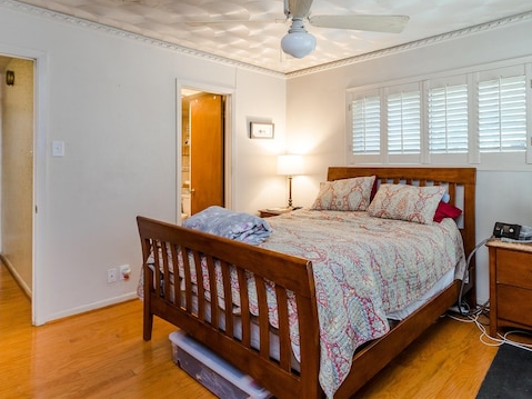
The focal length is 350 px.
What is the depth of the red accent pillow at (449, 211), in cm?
300.0
